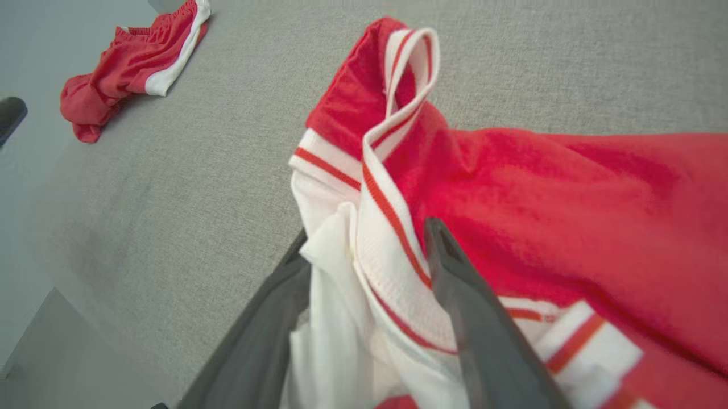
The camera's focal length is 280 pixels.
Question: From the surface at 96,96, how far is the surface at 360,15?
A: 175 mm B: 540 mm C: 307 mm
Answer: C

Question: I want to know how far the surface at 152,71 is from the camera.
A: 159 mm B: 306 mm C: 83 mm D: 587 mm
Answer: B

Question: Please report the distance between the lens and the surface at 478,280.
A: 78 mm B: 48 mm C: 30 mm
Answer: A

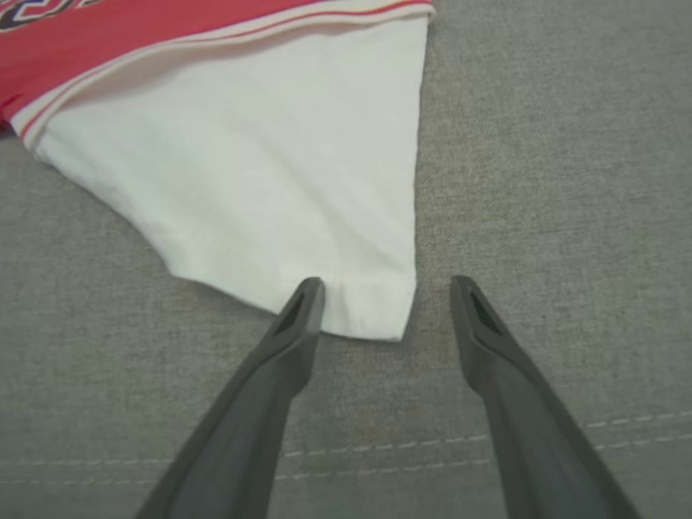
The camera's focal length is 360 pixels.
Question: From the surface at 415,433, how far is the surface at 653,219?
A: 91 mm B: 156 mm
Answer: A

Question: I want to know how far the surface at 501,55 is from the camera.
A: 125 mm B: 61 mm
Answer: A

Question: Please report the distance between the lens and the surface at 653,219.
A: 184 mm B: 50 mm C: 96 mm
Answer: C

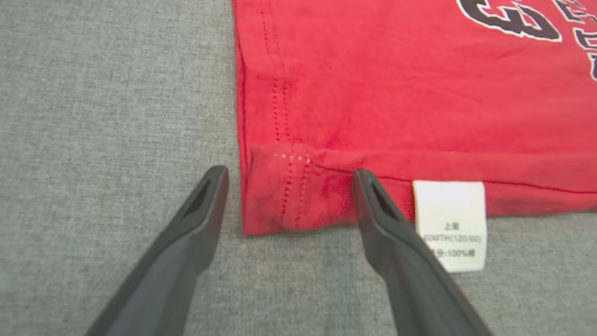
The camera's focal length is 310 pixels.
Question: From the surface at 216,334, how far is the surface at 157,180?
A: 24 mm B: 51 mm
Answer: B

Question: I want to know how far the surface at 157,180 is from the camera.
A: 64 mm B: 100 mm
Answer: B

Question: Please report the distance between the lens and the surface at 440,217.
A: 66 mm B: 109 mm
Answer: B

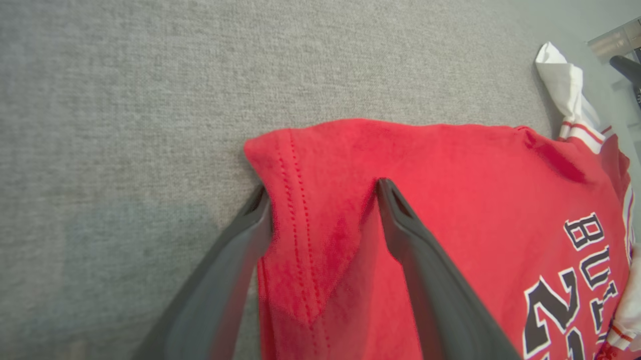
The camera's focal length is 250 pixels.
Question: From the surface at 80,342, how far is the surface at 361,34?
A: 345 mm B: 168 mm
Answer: B

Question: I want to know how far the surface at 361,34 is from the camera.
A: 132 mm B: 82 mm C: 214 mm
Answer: A

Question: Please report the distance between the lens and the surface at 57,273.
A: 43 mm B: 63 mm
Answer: B

